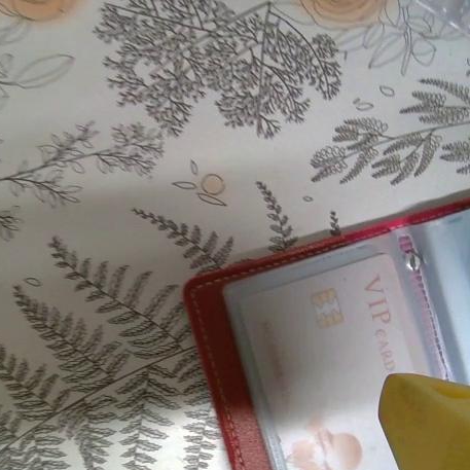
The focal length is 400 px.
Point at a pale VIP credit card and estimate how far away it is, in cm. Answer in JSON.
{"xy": [329, 333], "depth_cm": 13.2}
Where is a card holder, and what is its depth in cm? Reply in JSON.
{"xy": [303, 328], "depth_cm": 13.1}
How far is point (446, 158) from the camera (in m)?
0.143
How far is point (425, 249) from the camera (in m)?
0.138
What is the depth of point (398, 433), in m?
0.088
